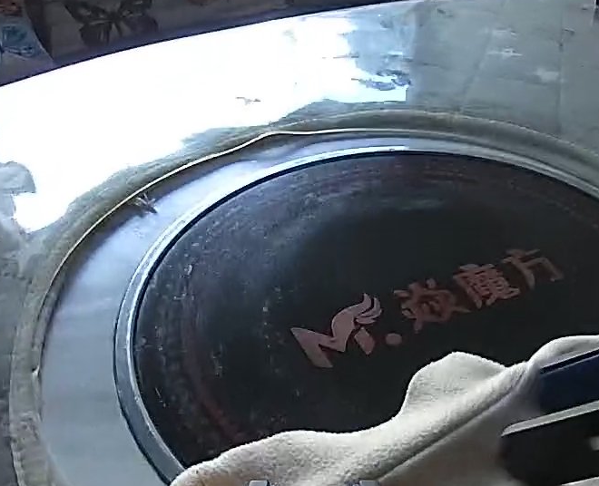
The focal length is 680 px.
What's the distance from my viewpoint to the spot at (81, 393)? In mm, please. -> 219 millimetres.
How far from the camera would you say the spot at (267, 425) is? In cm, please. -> 20.6 centimetres.
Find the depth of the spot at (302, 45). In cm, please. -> 47.8 centimetres.
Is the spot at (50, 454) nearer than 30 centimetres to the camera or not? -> Yep.
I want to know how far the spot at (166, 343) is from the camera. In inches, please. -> 9.4 inches.
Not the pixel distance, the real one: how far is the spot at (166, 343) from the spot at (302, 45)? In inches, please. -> 12.0 inches.
